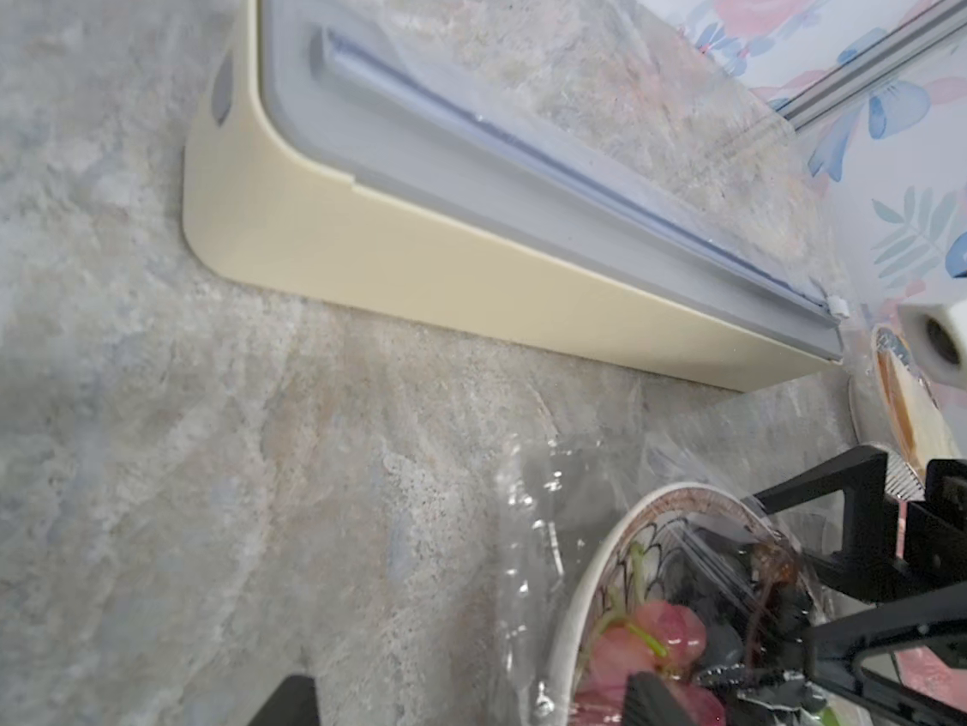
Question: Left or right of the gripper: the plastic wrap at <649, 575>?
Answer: Right.

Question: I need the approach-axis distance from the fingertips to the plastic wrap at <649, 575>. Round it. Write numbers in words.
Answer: Four inches.

